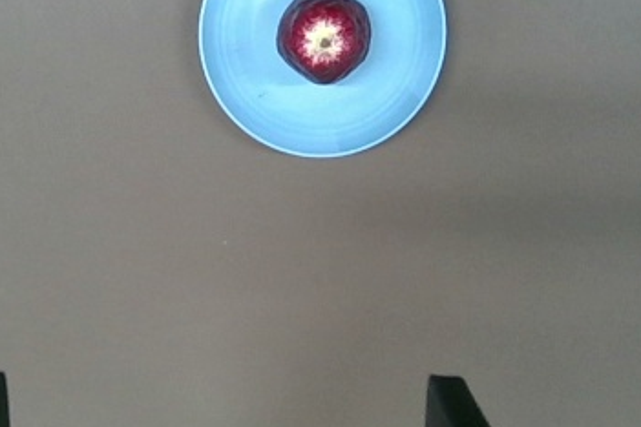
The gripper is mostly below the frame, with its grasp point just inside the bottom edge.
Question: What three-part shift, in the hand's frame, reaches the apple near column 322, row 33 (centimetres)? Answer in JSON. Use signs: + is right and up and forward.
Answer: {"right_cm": 5.4, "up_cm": 11.6, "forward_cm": 36.1}

